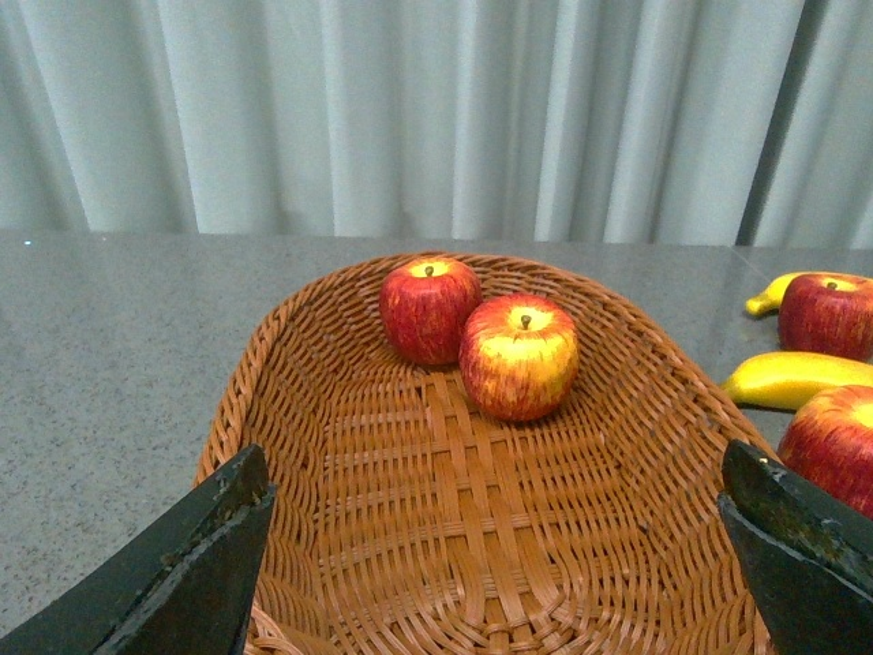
Ignoring sideways offset, the banana at [783, 378] is ahead of the fingertips along the gripper's pointing direction by 21.6 cm.
The planar move that aligns the end effector with the apple basket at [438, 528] is 0.8 cm left and 14.2 cm down.
For the fingers to line up with the banana at [783, 378], the hand should shift 22.0 cm right.
